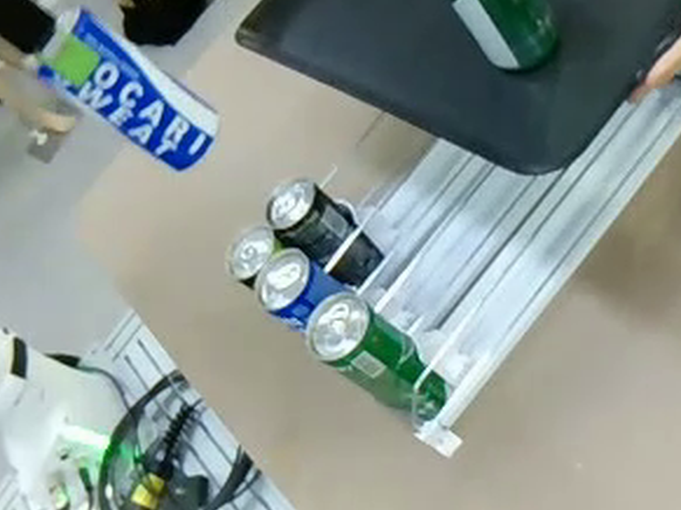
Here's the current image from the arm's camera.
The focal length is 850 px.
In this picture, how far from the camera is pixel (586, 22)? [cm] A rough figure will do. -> 55cm
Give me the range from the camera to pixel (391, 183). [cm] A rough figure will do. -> 84cm
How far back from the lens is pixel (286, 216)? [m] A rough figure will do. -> 0.70m
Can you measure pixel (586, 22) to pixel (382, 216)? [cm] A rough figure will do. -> 31cm
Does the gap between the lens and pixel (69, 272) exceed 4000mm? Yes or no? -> no
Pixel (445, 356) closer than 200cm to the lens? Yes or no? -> yes
